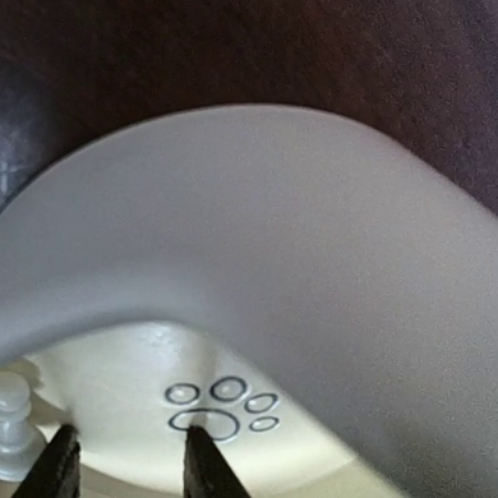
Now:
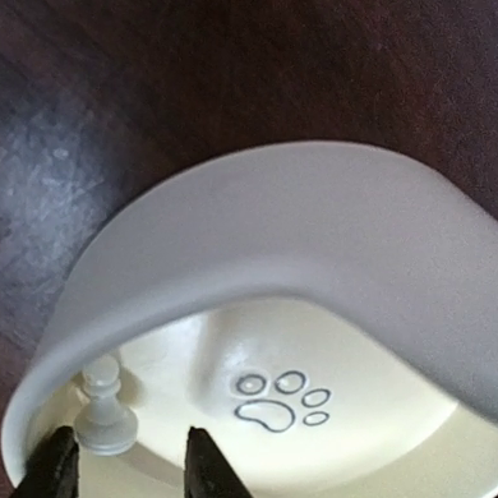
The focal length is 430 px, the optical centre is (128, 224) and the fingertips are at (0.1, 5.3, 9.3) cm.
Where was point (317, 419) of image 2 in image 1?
[265, 424]
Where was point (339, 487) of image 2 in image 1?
[302, 487]
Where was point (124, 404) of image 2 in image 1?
[33, 425]
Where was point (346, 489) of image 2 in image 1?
[311, 488]
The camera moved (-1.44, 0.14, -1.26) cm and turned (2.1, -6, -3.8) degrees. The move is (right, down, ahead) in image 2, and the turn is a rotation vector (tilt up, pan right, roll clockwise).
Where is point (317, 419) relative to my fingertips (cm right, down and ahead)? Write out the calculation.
In image 1: (265, 424)
Lens distortion: too large to triangulate
Depth ≈ 9.7 cm
Right of the camera ≈ 5.0 cm
Down from the camera ≈ 5.1 cm
From the fingertips = (right, down, depth) − fingertips = (5.0, 5.1, 9.7) − (0.1, 5.3, 9.3) = (4.9, -0.2, 0.4) cm
Would closing now pinch that exact spot? maybe
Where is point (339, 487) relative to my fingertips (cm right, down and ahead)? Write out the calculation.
In image 1: (302, 487)
Lens distortion: too large to triangulate
Depth ≈ 10.8 cm
Right of the camera ≈ 6.7 cm
Down from the camera ≈ 8.4 cm
From the fingertips = (right, down, depth) − fingertips = (6.7, 8.4, 10.8) − (0.1, 5.3, 9.3) = (6.6, 3.1, 1.5) cm
Would closing now pinch that exact spot? no
